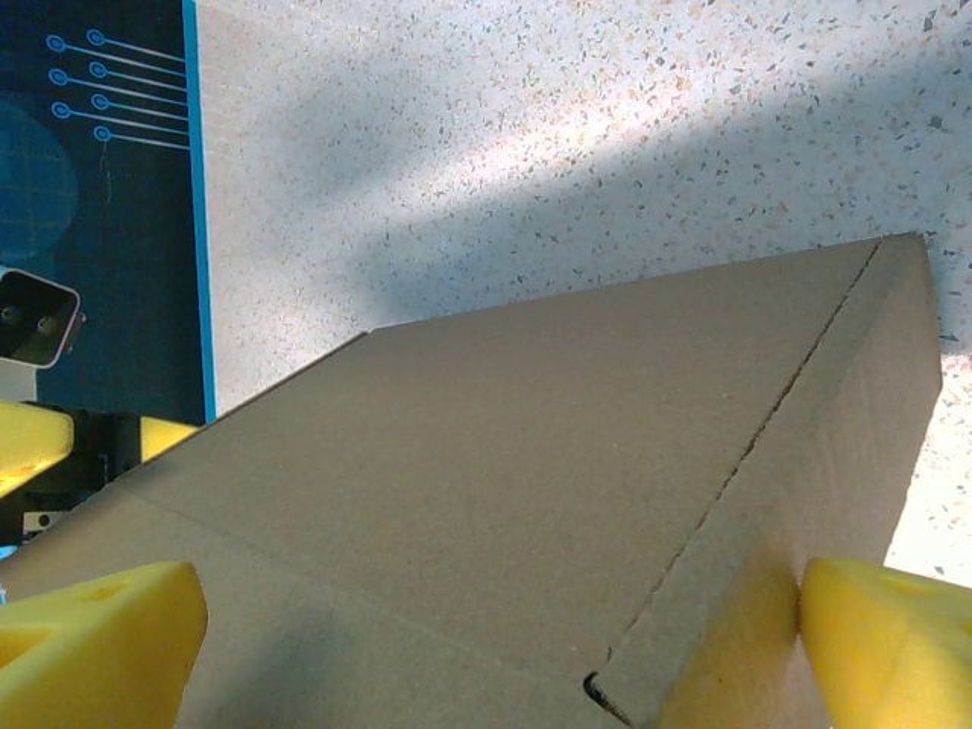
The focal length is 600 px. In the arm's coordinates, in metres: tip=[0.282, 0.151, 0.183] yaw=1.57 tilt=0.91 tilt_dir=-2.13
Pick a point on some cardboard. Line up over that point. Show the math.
Cardboard: pixel (491, 509)
Going straight down, the gripper lands at: (497, 591)
Error right in the image ≈ -0.014 m
Error up in the image ≈ 0.009 m
Image right, in the arm's axes = (cos(yaw), sin(yaw)) = (cos(1.57), sin(1.57)) = (0.001, 1.000)
Image up, in the arm's axes = (-sin(yaw), cos(yaw)) = (-1.000, 0.001)
Move = error right · image right + error up · image up = -0.014 · (0.001, 1.000) + 0.009 · (-1.000, 0.001) = (-0.009, -0.014) m
Target = tip + move = (0.282, 0.151) + (-0.009, -0.014) = (0.273, 0.137) m
Distance to move = √((-0.009)² + (-0.014)²) = 0.017 m
Lined up already (within 0.02 m)? 0.017 < 0.02, so yes
